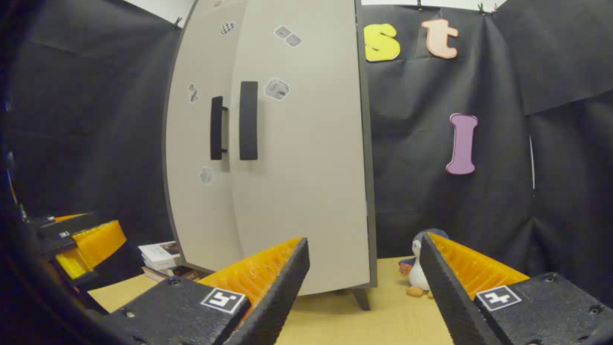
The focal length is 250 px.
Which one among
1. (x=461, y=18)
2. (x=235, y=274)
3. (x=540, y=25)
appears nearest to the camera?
(x=235, y=274)

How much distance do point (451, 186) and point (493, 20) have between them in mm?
1075

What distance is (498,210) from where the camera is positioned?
862 millimetres

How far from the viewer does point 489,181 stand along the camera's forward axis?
34.25 inches

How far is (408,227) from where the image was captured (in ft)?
3.378

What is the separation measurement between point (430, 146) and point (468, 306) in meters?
1.023

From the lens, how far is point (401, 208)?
1.028 m

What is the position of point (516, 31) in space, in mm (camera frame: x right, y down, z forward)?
(982, -763, 610)

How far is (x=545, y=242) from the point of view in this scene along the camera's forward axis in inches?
26.30

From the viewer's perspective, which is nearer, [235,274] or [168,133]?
[235,274]

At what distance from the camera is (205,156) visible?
48.3cm

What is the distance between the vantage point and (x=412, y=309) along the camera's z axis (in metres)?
0.507

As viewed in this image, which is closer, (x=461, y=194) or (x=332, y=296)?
(x=332, y=296)

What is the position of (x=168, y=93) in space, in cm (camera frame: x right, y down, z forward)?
(-37.1, -21.0, 51.6)

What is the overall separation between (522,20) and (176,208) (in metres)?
1.572

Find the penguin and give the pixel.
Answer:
(417,270)

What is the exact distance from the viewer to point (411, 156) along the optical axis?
98.2 centimetres

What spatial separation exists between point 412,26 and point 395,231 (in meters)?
1.182
